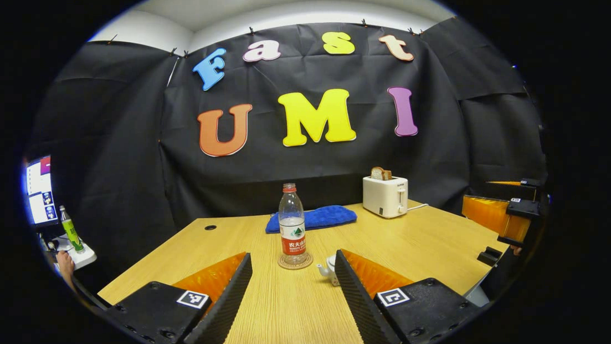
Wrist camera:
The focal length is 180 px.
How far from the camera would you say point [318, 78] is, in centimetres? 79.4 centimetres from the camera.
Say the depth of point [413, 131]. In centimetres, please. It's about 75.7 centimetres away.
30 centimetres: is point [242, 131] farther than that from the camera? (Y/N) Y.
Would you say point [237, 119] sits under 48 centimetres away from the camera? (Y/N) N.
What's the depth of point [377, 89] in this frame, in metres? The camera is 0.778 metres from point [377, 89].
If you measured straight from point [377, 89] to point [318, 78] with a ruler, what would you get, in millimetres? roughly 311 millimetres
